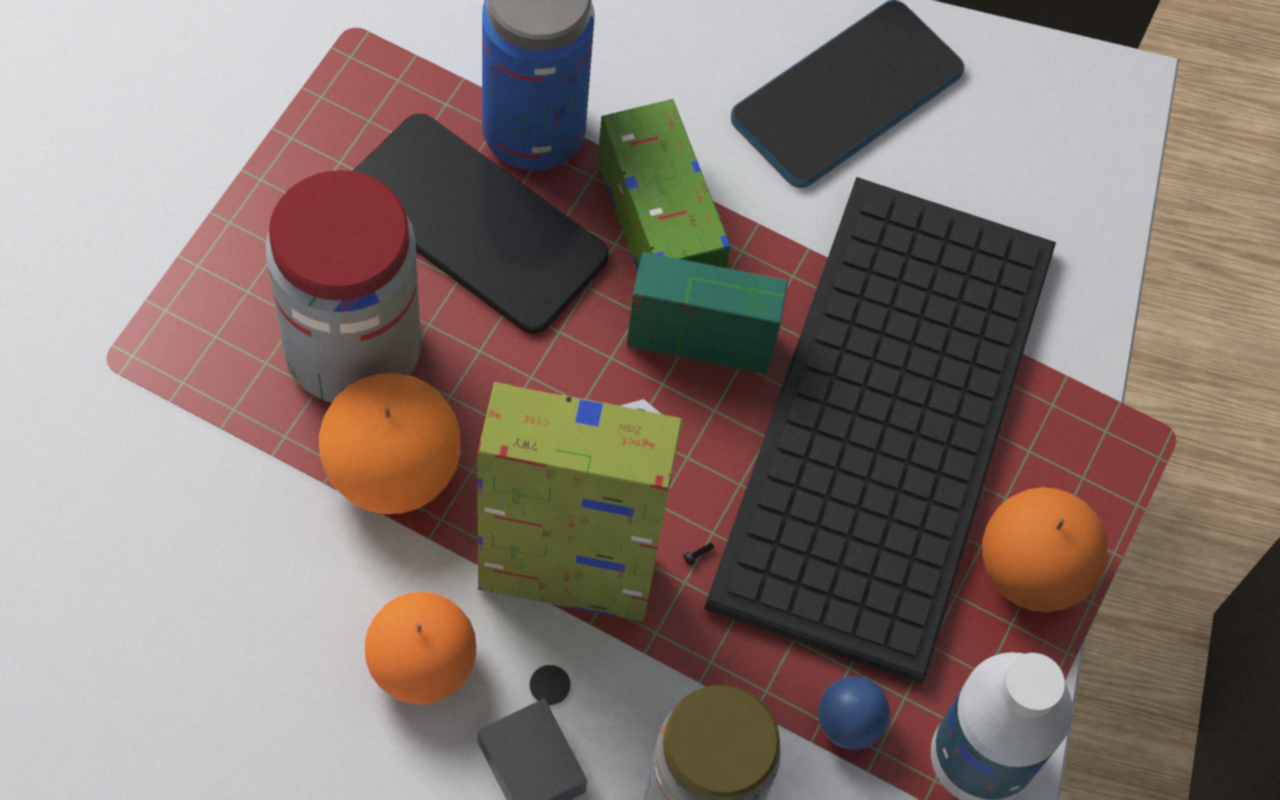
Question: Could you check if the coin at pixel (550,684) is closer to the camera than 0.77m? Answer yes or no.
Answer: no

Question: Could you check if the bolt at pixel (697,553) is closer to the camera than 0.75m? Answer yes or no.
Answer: no

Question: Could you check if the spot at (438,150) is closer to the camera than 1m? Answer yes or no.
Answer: no

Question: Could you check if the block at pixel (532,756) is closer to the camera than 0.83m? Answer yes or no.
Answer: no

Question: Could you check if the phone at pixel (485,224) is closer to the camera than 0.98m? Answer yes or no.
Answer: no

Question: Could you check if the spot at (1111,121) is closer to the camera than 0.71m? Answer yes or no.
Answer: no

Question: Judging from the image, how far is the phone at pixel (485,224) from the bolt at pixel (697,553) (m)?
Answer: 0.25

